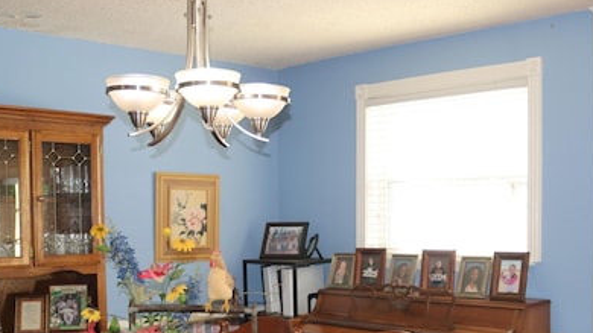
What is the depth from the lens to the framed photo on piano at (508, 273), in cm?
408.6
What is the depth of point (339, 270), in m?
4.789
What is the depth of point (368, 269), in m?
4.625
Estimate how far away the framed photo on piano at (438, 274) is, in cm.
434.0
